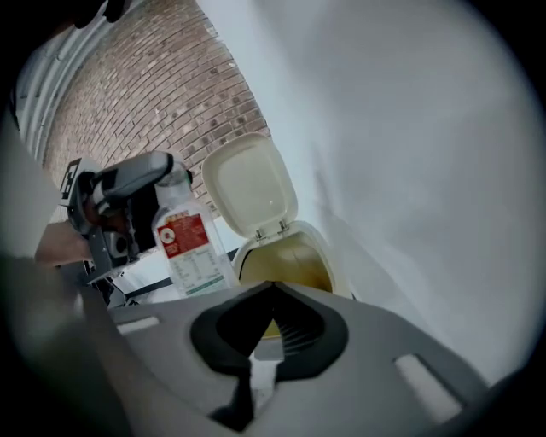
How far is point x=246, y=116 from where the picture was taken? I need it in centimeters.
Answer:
58 cm
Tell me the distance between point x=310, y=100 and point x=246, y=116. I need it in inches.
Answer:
22 in
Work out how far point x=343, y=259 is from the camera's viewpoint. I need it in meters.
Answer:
0.42 m
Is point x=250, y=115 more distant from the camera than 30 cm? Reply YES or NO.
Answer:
YES
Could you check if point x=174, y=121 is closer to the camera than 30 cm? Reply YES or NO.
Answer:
NO
